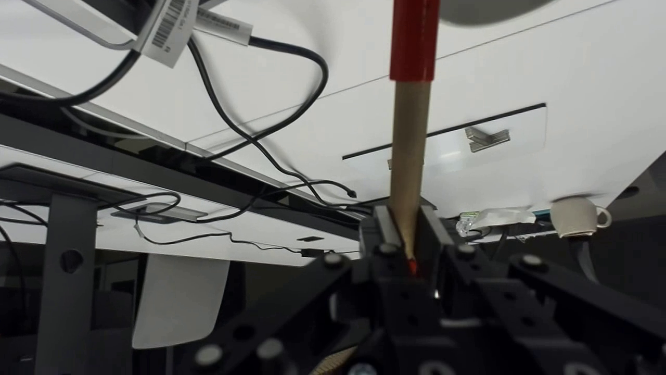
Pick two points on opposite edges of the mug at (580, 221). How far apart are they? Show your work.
True size ~ 10.3 cm
Opposite edges: (579, 197), (582, 235)
Apparent size = sqrt((582 - 579)**2 + (235 - 197)**2) = 38 px
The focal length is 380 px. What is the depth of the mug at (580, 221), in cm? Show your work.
Distance = focal length * true size / apparent size = 380 * 10.3 / 38 = 103.0 cm
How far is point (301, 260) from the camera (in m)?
2.183
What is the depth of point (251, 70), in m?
0.397
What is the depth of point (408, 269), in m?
0.117
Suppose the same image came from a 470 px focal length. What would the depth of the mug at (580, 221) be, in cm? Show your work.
Distance = focal length * true size / apparent size = 470 * 10.3 / 38 = 127.4 cm
